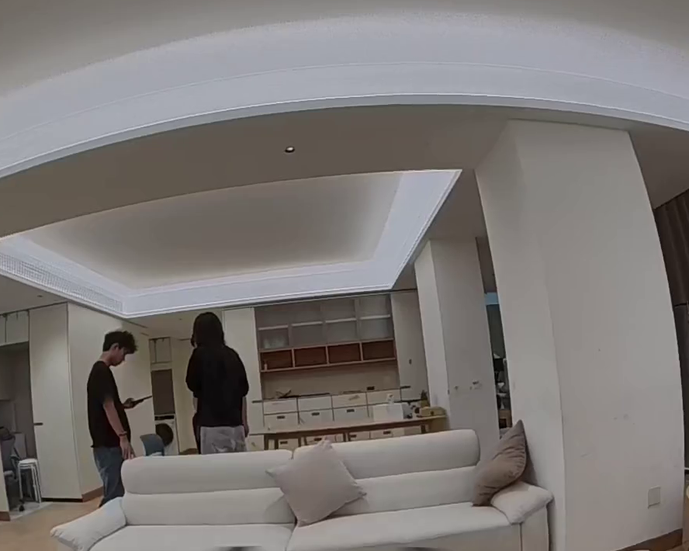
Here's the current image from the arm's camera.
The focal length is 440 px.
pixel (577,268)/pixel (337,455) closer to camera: pixel (577,268)
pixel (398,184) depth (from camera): 12.0 feet
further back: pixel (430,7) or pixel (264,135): pixel (264,135)
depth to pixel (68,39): 5.3 feet
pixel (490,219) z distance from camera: 8.5 feet
